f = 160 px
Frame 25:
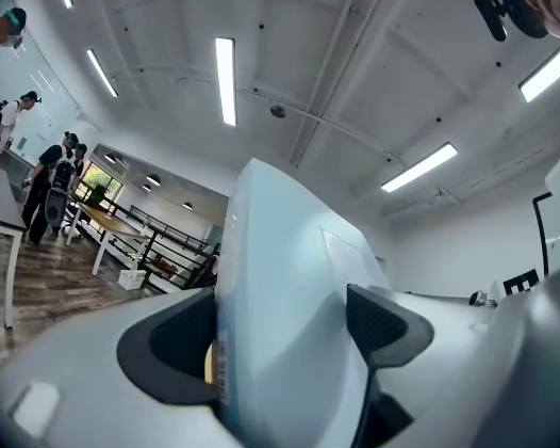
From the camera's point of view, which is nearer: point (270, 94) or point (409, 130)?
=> Point (409, 130), I think.
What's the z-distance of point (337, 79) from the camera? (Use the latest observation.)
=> Looks like 1.49 m.
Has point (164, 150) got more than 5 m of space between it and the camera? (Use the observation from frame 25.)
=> no
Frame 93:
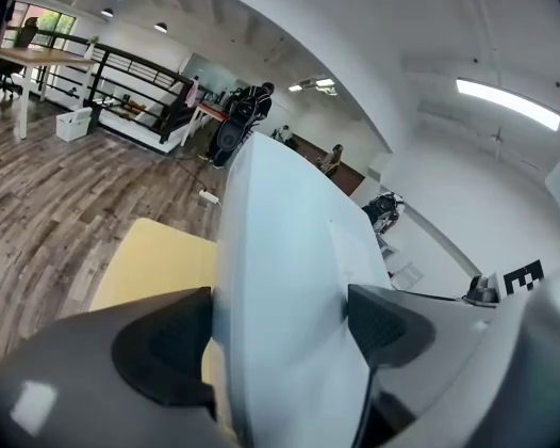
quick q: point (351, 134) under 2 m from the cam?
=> no
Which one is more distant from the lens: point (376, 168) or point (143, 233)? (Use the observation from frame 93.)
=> Point (376, 168) sits farther back.
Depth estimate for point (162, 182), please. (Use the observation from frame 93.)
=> I'd say 1.44 m.
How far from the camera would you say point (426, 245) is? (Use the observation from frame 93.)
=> The camera is 2.22 m from point (426, 245).
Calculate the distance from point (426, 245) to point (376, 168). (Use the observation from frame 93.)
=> About 1.90 m.
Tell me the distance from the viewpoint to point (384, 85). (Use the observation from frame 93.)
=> It's about 1.82 m away.
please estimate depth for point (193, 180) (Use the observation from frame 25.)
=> That's 3.08 m.
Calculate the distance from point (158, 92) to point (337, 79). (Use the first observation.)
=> I get 4.19 m.
